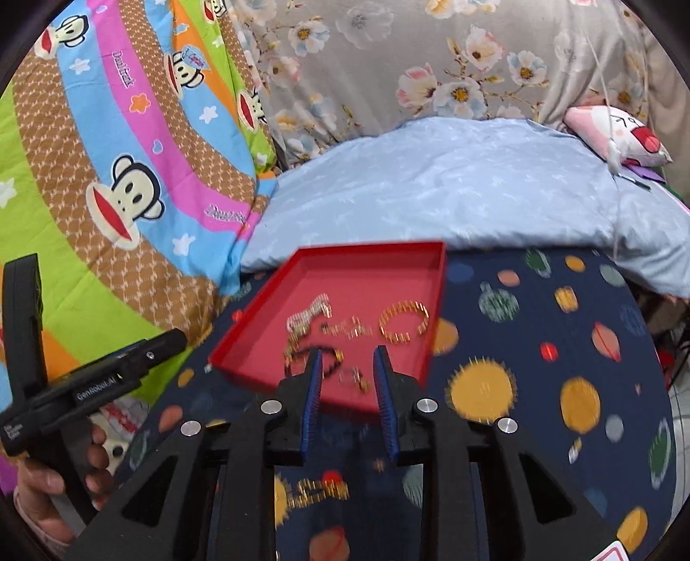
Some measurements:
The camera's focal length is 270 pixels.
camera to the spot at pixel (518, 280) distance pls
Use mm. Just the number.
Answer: 304
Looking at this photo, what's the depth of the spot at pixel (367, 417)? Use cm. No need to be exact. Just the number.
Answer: 21
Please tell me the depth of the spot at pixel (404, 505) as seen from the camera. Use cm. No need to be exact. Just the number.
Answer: 16
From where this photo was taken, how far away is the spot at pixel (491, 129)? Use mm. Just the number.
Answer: 754
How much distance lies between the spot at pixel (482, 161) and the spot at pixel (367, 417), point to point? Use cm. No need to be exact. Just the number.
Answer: 67
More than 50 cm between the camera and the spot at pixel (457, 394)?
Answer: Nope
